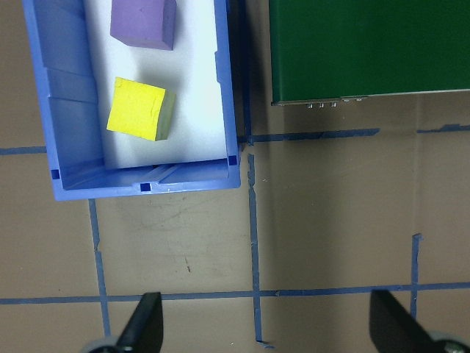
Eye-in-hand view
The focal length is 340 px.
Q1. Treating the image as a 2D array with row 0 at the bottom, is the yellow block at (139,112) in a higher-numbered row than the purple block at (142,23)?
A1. no

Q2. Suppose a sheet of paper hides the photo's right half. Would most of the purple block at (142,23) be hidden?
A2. no

